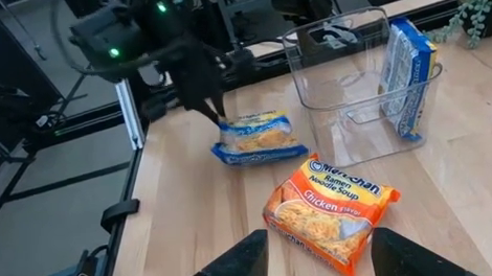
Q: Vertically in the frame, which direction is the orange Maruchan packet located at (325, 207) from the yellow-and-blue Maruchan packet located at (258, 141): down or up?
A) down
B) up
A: A
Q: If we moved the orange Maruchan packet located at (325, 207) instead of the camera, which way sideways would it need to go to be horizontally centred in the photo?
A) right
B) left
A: B
